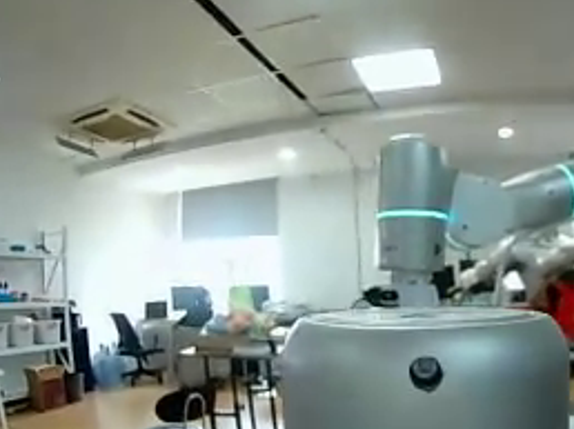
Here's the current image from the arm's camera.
depth order pixel column 546, row 101 vs pixel column 143, row 394 - farther - pixel column 143, row 394
distance pixel column 341, row 174 to pixel column 274, row 227 - 0.99 meters
greater camera distance (pixel column 274, row 227, pixel column 563, row 125) - pixel column 274, row 227
lens-to-pixel column 143, row 43 distance - 2.94 meters
pixel column 341, row 174 z-depth - 5.38 meters
pixel column 288, row 245 depth estimate - 5.48 meters
dist pixel column 563, row 125 to pixel column 546, row 101 - 0.60 meters
